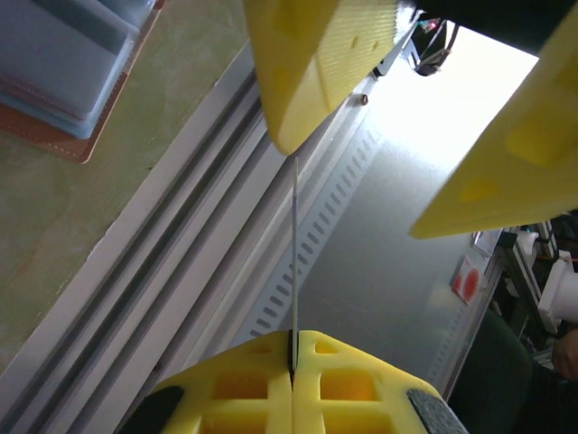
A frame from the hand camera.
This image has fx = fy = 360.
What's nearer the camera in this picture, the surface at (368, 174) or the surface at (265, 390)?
the surface at (265, 390)

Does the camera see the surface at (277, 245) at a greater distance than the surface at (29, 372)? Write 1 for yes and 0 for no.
1

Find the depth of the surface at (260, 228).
29 cm

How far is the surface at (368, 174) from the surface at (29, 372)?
31 cm

